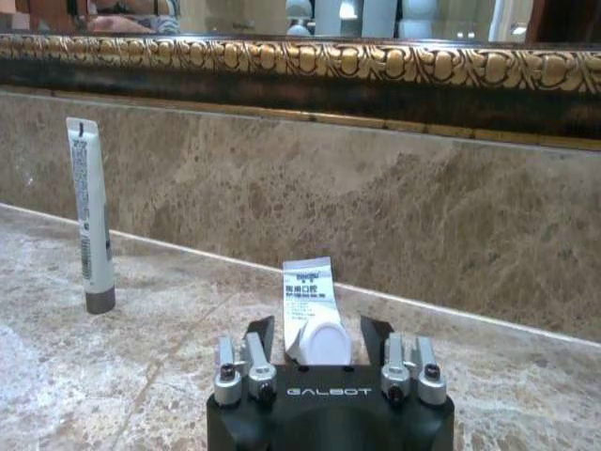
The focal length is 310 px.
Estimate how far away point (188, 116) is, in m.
0.340
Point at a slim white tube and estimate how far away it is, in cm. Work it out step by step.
Location: (89, 214)
Endpoints: (77, 216), (106, 213)
Apparent size = sqrt((106 - 77)**2 + (216 - 213)**2) = 29 px
Physical size ~ 2.2 cm
Distance = focal length * physical size / apparent size = 310 * 2.2 / 29 = 23.5 cm
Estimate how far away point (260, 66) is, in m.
0.295
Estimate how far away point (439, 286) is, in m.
0.288
